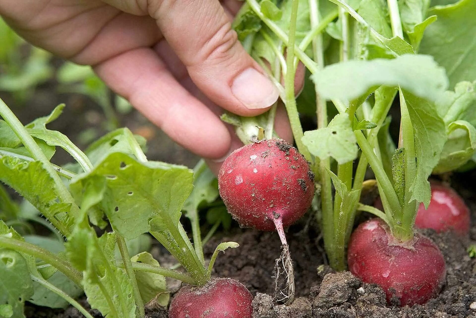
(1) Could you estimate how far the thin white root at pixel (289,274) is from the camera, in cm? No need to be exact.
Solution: 27 centimetres
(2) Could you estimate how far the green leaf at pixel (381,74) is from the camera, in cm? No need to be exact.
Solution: 21 centimetres
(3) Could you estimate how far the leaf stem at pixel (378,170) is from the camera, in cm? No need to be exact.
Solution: 27 centimetres
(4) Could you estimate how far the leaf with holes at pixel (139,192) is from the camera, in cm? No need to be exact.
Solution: 25 centimetres
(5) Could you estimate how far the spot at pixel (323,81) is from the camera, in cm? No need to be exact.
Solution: 21 centimetres
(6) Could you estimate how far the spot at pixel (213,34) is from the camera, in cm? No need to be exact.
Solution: 32 centimetres
